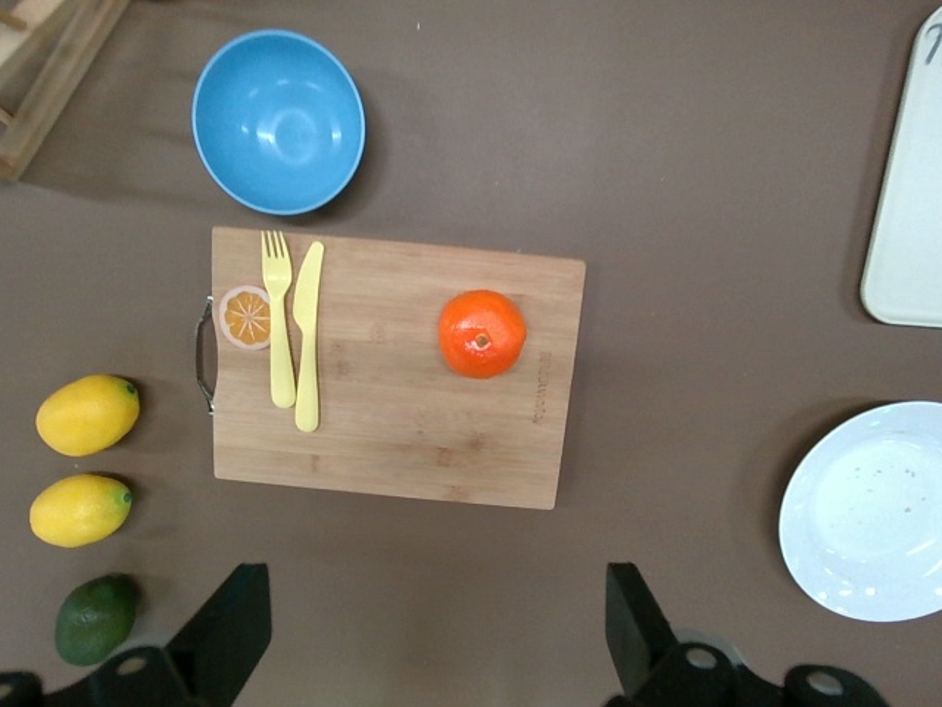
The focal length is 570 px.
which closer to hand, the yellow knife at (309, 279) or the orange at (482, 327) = the orange
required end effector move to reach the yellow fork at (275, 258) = 16.6 cm to the left, 12.1 cm up and 34.7 cm forward
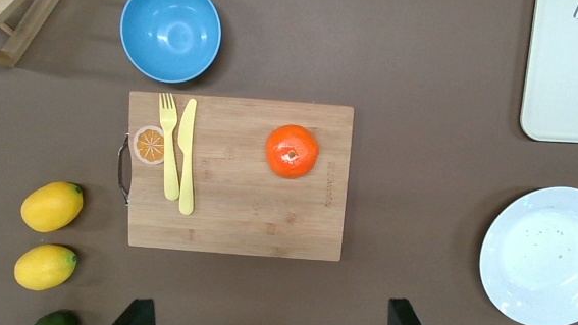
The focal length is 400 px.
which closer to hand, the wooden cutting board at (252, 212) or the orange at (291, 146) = the orange
